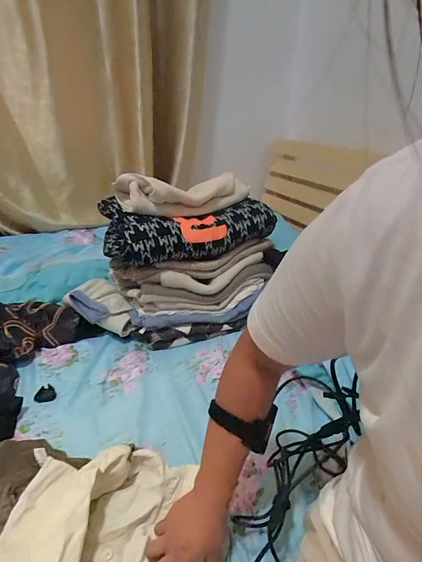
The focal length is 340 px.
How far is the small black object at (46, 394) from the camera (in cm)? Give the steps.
Endpoints: (34, 396), (56, 396)
True size ≈ 4.8 cm
Size in the image = 56 - 34 = 22 px
Distance = focal length * true size / size in the image = 340 * 4.8 / 22 = 74.2 cm
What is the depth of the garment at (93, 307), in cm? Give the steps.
Endpoints: (78, 286), (132, 330)
True size ≈ 18.5 cm
Size in the image = sqrt((132 - 78)^2 + (330 - 286)^2) = 70 px
Distance = focal length * true size / size in the image = 340 * 18.5 / 70 = 89.9 cm
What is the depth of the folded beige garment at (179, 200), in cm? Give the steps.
Endpoints: (113, 194), (248, 193)
True size ≈ 34.9 cm
Size in the image = sqrt((248 - 113)^2 + (194 - 193)^2) = 135 px
Distance = focal length * true size / size in the image = 340 * 34.9 / 135 = 87.9 cm
